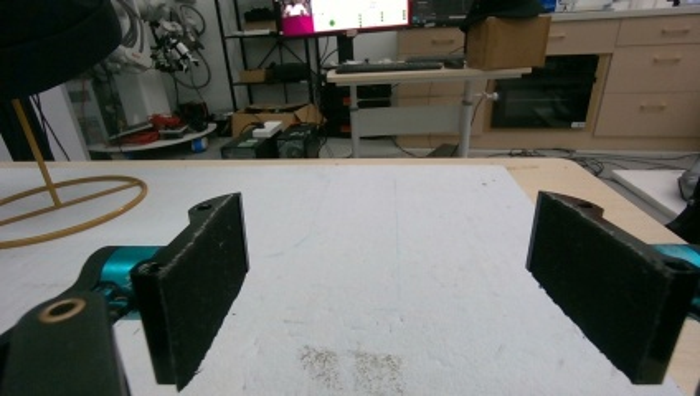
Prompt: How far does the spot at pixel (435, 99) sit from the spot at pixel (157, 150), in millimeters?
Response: 2119 mm

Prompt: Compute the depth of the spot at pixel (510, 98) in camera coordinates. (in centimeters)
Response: 241.5 cm

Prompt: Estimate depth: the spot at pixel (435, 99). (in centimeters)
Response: 244.5 cm

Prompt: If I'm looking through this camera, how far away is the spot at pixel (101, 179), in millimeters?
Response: 434 mm

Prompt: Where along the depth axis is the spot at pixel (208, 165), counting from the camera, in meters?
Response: 0.458 m

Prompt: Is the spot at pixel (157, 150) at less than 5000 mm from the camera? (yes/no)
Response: yes

